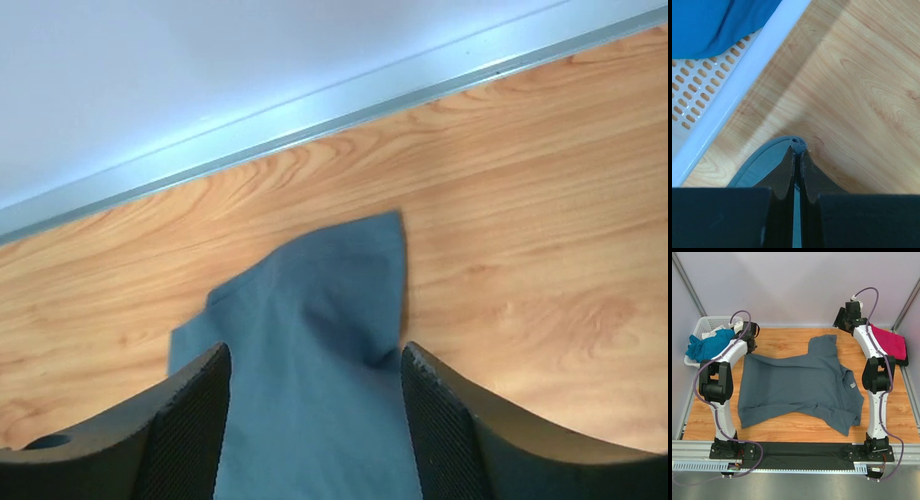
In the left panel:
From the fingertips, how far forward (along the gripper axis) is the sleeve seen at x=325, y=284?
10.6 cm

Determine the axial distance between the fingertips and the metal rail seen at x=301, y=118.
20.2 cm

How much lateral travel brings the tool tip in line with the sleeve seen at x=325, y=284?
0.4 cm right

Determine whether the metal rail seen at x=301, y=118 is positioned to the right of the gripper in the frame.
No

